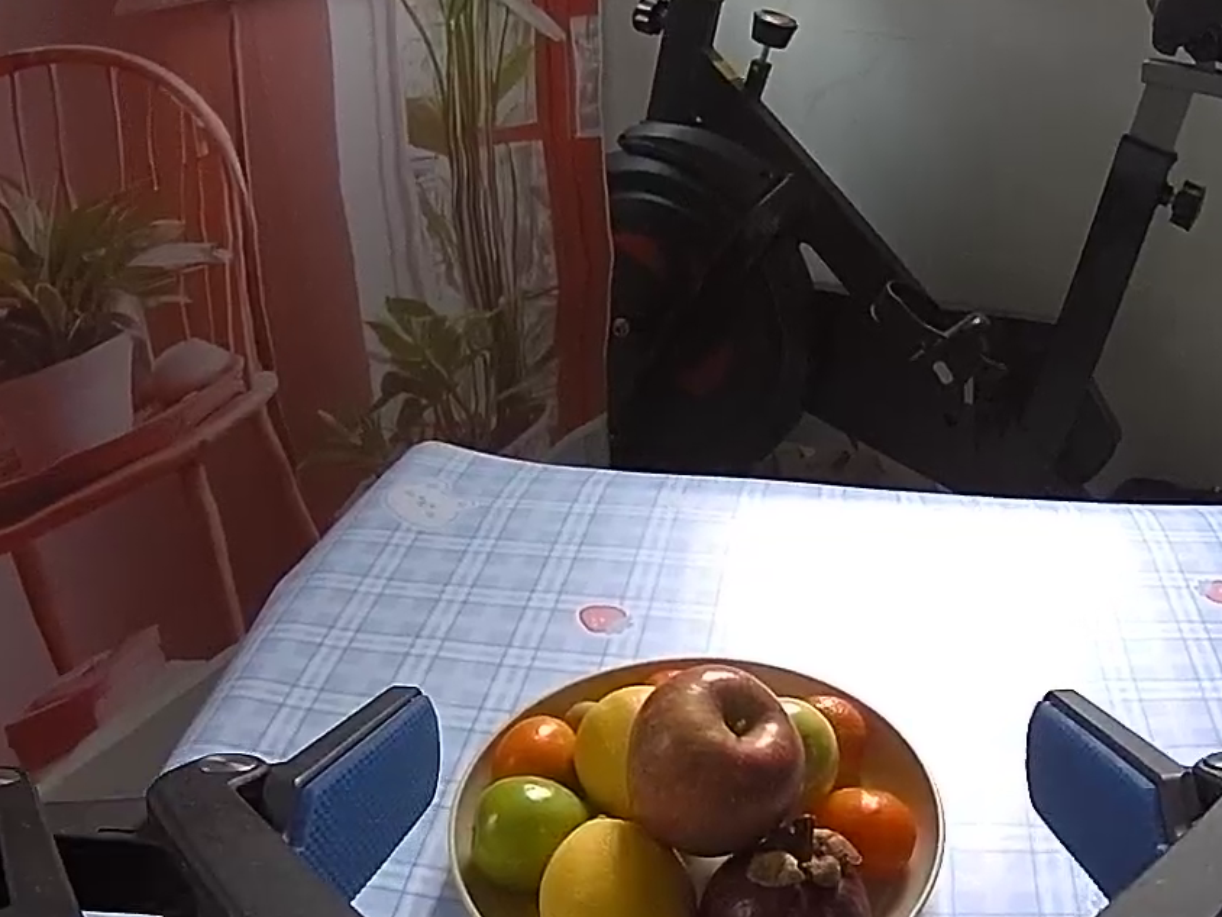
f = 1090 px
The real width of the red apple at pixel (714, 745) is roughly 5.9 cm.
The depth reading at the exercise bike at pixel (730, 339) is 140.8 cm.
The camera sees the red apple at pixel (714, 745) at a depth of 34.6 cm.
